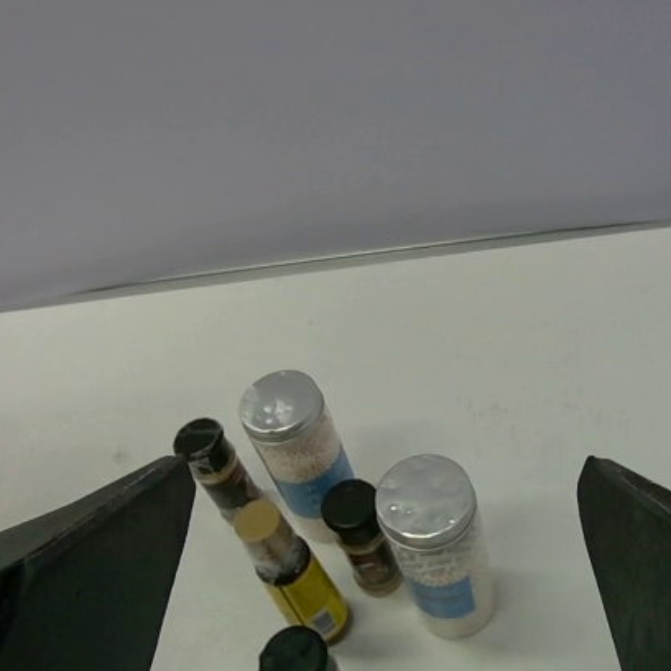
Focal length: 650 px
Operator: side-to-side offset of the yellow bottle located at 291,569 from fingertips
Options: left by 55 millimetres | right by 55 millimetres
Robot: left by 55 millimetres
Operator: gripper pushed 50 millimetres where it points... still short of the yellow bottle located at 291,569?
Options: No | Yes
Robot: Yes
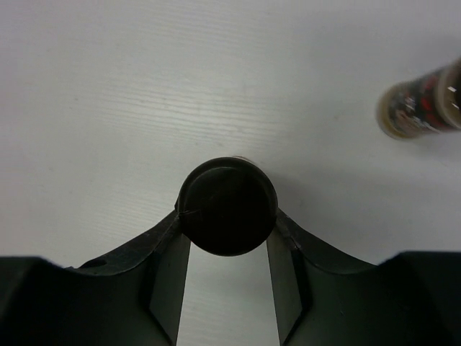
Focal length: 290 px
Operator: side-to-side offset of the free jar located at 421,108 from fingertips
Options: right by 105 millimetres | left by 105 millimetres
Robot: right by 105 millimetres
Operator: gripper pushed 20 millimetres where it points... still short of the free jar located at 421,108?
Options: No | Yes
Robot: Yes
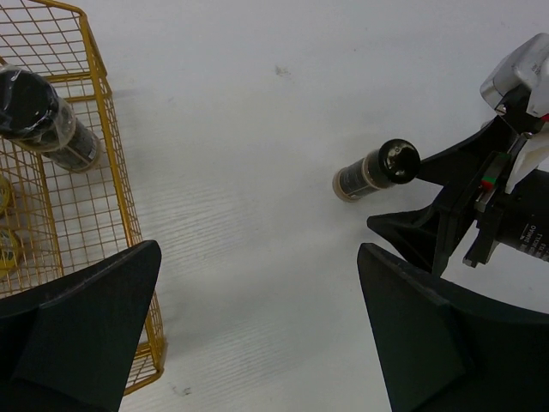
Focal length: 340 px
Operator: side-to-side offset of the black-lidded jar located at 377,169 from fingertips
Options: right by 97 millimetres | left by 97 millimetres
Robot: right by 97 millimetres
Operator: gripper pushed 76 millimetres where it points... still short of the black-lidded jar located at 377,169?
Options: Yes | No
Robot: Yes
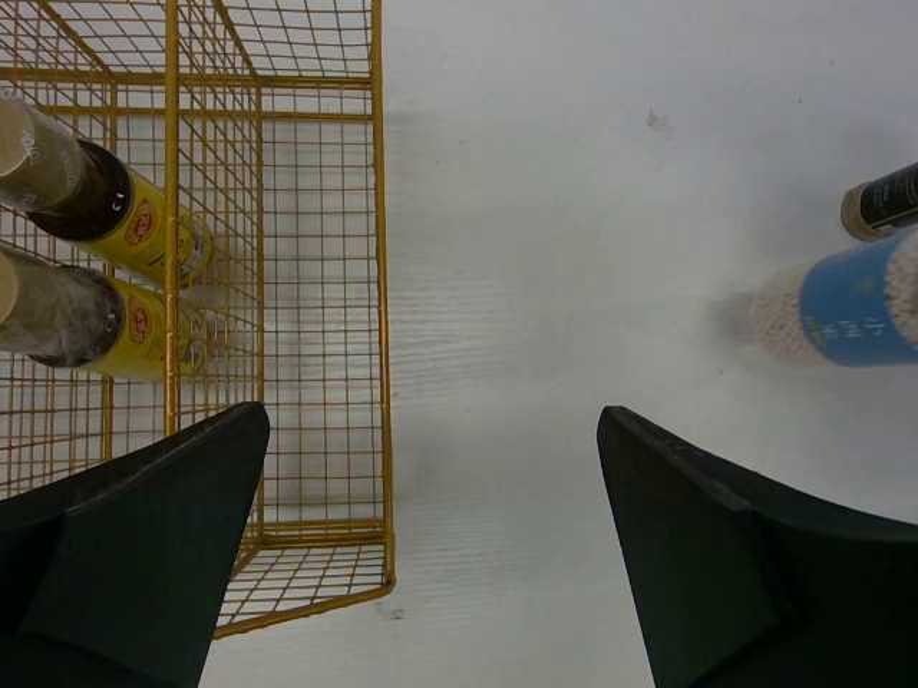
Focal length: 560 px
Operator: side-to-side offset of the blue-labelled jar located at 859,304 from fingertips
Options: right by 188 millimetres | left by 188 millimetres
Robot: right by 188 millimetres
Operator: gripper pushed 100 millimetres where it points... still short of the dark jar located at 887,202?
Options: No | Yes
Robot: Yes
